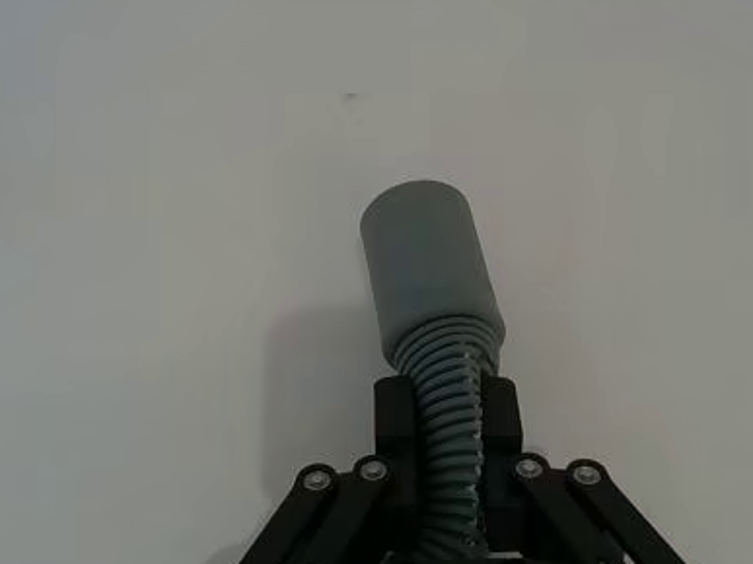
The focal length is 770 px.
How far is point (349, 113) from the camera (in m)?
0.224
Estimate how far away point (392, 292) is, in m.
0.176
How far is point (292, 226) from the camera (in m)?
0.201
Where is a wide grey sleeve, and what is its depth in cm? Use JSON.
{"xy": [425, 257], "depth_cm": 17.6}
